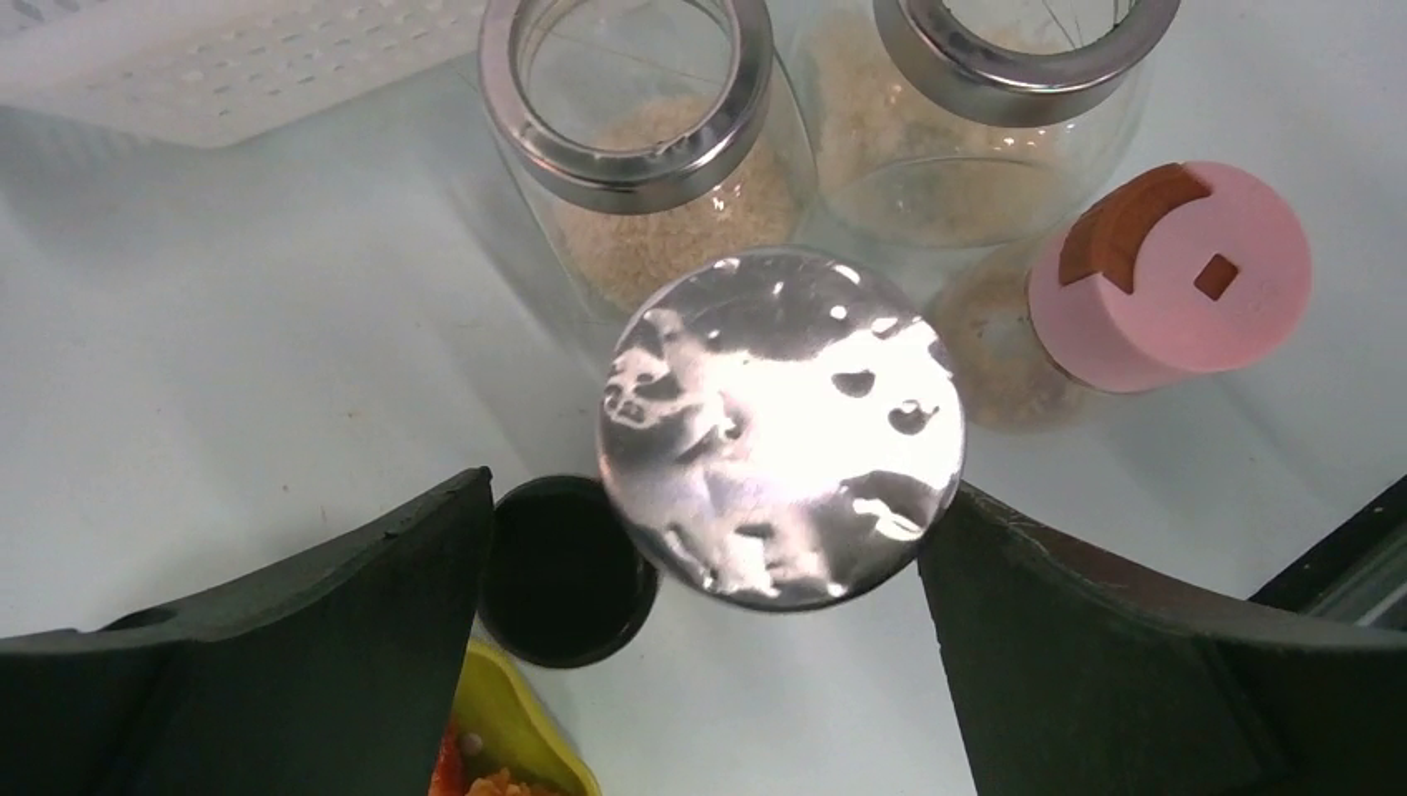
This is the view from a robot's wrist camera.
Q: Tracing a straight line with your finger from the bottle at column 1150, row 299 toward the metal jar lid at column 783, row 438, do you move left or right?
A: Left
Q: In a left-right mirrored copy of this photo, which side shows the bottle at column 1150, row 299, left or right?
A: Left
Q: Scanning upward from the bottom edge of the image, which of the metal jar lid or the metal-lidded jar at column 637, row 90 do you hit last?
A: The metal-lidded jar
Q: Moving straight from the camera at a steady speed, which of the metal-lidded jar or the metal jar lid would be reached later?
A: The metal-lidded jar
